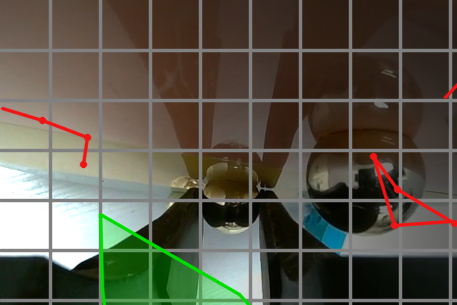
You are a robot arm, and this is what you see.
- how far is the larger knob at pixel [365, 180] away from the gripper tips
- 78 mm
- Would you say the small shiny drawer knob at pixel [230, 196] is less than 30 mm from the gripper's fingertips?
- Yes
